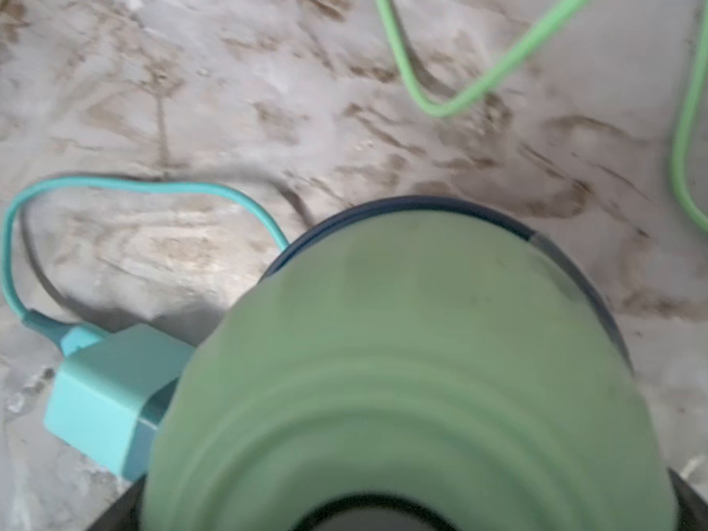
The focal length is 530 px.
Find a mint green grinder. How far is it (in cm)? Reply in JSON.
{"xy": [411, 503], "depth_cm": 6.2}
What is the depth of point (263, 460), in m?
0.064
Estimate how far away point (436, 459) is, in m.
0.061
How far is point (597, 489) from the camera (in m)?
0.064
